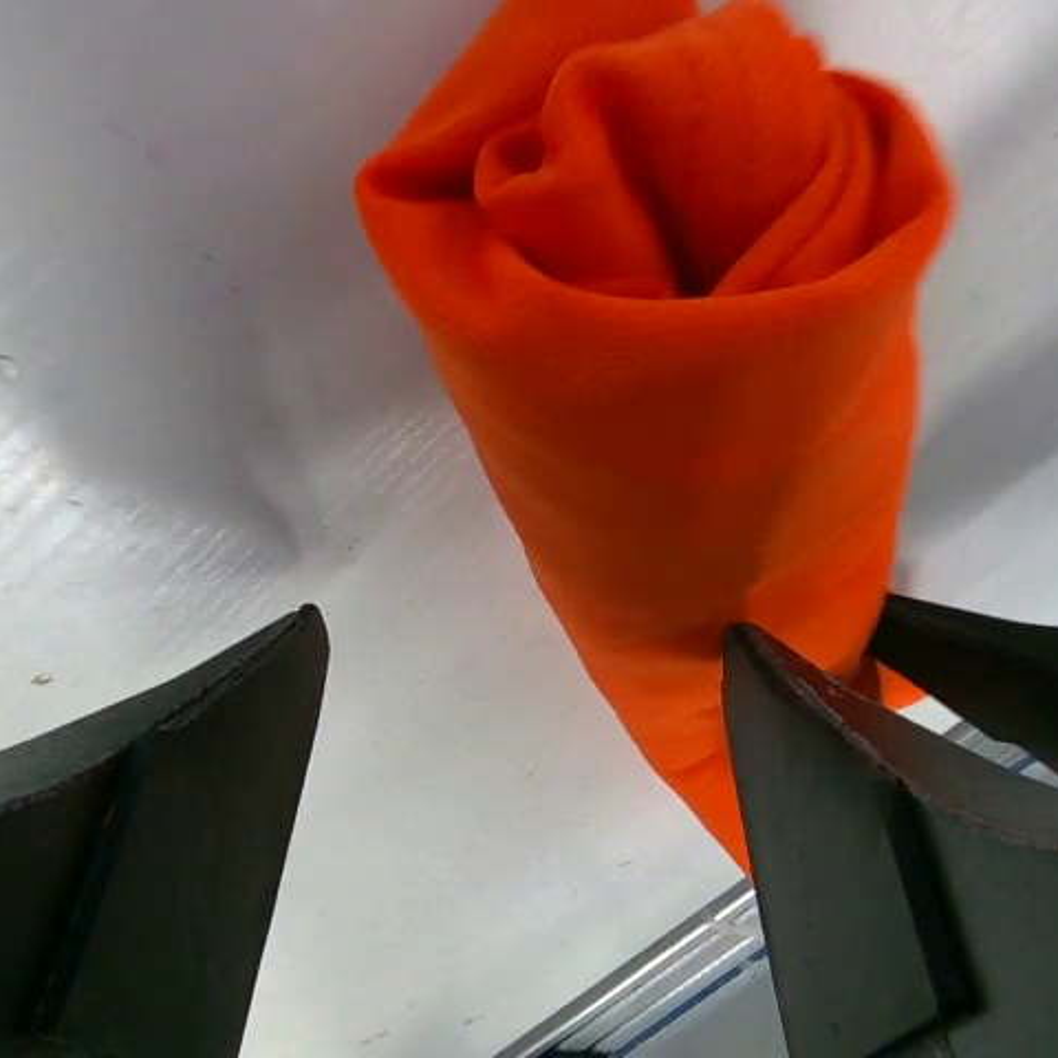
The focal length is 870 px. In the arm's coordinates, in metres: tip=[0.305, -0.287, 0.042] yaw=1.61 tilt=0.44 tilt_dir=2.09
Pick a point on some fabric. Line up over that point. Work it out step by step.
Fabric: at (655, 230)
Spot straight below the gripper: (468, 532)
Offset right in the picture ≈ 0.015 m
Offset up in the picture ≈ 0.072 m
Picture right, in the arm's axes = (cos(yaw), sin(yaw)) = (cos(1.61), sin(1.61)) = (-0.039, 0.999)
Picture up, in the arm's axes = (-sin(yaw), cos(yaw)) = (-0.999, -0.039)
Move = offset right * picture right + offset up * picture up = 0.015 * (-0.039, 0.999) + 0.072 * (-0.999, -0.039) = (-0.073, 0.012) m
New position = tip + move = (0.305, -0.287) + (-0.073, 0.012) = (0.232, -0.275) m
Distance to move = sqrt((-0.073)^2 + 0.012^2) = 0.074 m
Lined up to begin with (within 0.02 m)? 0.074 >= 0.02, so no
